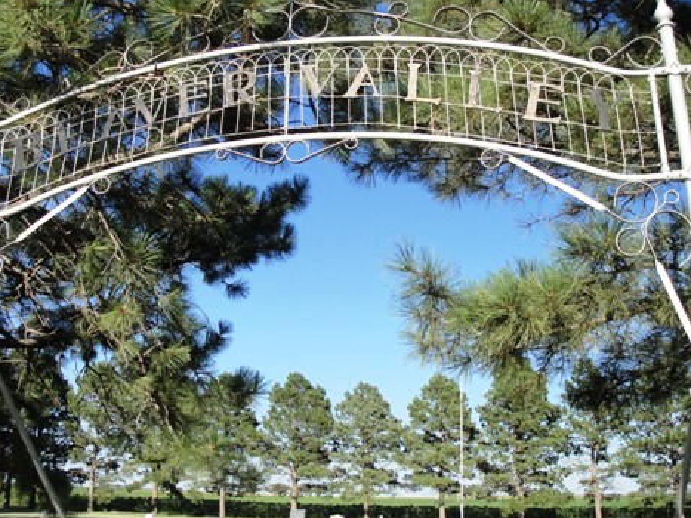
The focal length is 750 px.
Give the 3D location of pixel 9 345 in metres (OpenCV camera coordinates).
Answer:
(-2.35, 0.61, 5.30)

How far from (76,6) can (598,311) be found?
126 inches

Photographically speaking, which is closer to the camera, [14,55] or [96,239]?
[14,55]

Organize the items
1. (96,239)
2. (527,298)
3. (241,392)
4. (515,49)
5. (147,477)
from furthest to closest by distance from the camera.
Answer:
(147,477), (241,392), (96,239), (527,298), (515,49)

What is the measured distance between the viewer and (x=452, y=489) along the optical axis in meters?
29.0

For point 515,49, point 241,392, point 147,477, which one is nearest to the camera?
point 515,49

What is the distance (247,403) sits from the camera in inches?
248

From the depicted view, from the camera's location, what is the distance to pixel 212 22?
3.89 metres

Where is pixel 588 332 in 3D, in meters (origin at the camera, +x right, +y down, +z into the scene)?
(1.32, 0.40, 4.09)

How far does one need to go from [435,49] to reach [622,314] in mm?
1777

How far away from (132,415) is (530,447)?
80.0 ft

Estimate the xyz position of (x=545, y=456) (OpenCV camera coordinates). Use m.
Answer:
(7.28, 7.20, 27.61)

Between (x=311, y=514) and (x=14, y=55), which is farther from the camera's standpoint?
(x=311, y=514)

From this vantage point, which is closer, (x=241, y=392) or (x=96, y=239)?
(x=96, y=239)

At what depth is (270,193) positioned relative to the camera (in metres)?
6.93

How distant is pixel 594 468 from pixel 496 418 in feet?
12.4

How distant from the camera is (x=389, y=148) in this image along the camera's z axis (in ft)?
17.0

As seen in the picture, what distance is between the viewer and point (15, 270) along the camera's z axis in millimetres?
4832

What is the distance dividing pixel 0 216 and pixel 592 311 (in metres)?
2.99

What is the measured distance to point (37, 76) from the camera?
453cm

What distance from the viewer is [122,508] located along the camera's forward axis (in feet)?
116

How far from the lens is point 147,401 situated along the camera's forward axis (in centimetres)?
520

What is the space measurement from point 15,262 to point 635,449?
2560cm
